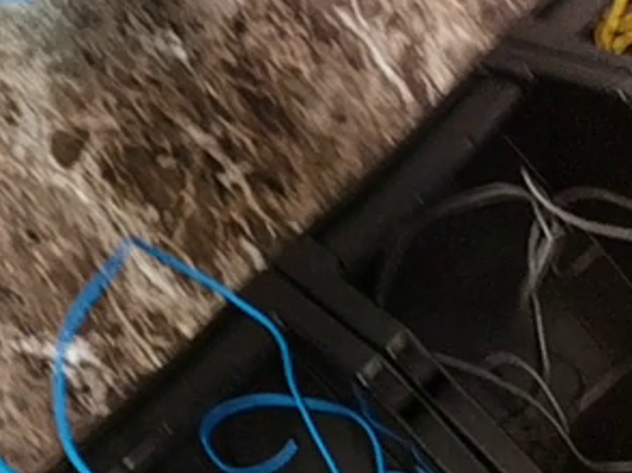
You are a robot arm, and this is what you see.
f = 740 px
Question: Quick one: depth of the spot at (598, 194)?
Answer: It's about 26.4 cm away.

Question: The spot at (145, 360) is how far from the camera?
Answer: I'd estimate 26.0 cm.

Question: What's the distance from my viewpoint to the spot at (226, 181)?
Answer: It's 27.3 cm away.

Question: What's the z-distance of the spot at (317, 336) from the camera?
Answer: Approximately 21.0 cm.

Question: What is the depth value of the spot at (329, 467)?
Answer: Around 26.4 cm.

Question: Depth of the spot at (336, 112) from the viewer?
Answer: Estimated at 28.4 cm.

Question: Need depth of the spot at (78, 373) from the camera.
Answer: Close to 25.5 cm.

